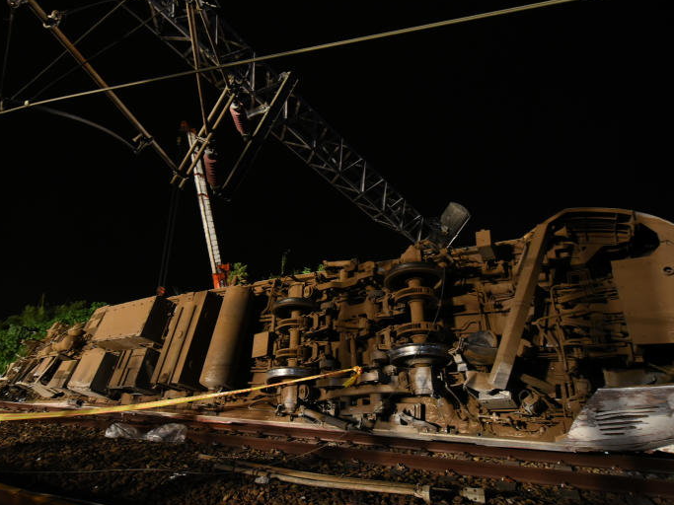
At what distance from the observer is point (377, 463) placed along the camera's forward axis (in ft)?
13.7

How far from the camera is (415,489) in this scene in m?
2.99

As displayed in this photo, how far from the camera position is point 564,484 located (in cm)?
341

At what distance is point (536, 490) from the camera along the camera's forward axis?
3.29 metres

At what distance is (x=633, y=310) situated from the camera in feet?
14.8

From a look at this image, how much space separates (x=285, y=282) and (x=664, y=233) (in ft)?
20.2

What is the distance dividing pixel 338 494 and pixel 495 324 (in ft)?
11.9

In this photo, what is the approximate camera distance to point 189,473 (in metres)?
3.55

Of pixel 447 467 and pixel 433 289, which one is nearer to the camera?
pixel 447 467

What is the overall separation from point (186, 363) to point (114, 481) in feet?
14.9

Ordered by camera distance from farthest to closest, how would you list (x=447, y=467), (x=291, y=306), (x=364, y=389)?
(x=291, y=306), (x=364, y=389), (x=447, y=467)

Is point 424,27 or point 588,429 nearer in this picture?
point 424,27

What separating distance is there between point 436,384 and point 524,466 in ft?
4.69

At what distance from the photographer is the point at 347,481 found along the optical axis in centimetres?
320

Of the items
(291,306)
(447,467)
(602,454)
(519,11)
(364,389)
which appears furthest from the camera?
(291,306)

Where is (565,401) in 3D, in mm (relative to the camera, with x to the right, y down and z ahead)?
(2785, 1836, 4682)

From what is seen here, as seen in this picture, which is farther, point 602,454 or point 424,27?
point 602,454

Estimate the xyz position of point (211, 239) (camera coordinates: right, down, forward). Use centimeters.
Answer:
(-809, -82, 2341)

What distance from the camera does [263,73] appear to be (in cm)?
1066

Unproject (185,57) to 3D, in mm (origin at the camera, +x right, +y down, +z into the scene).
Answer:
(-4273, -5433, 10203)

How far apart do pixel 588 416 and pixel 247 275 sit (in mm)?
18197

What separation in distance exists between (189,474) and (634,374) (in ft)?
16.3

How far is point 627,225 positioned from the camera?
5000 millimetres
